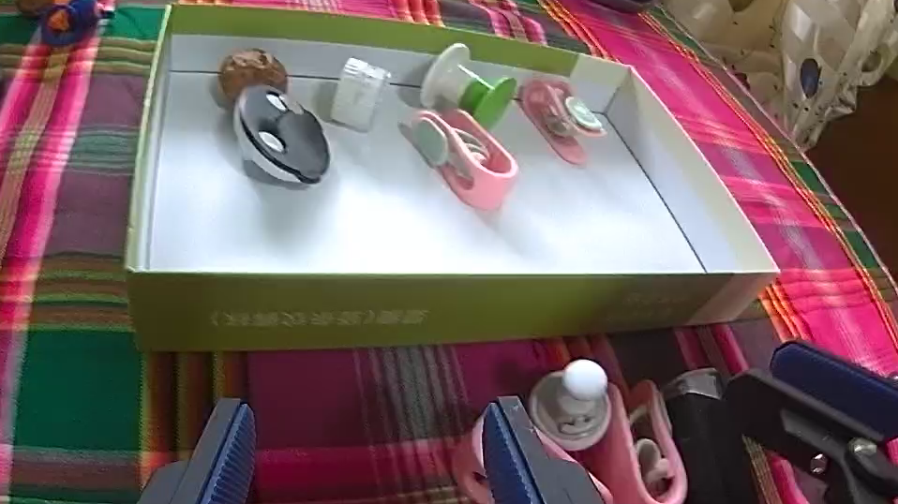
Input: real length of the pink clip at (x=453, y=141)? Answer in meters.
Output: 0.050 meters
Input: Depth to the pink clip at (x=453, y=141), please. Answer in meters.
Output: 0.223 meters
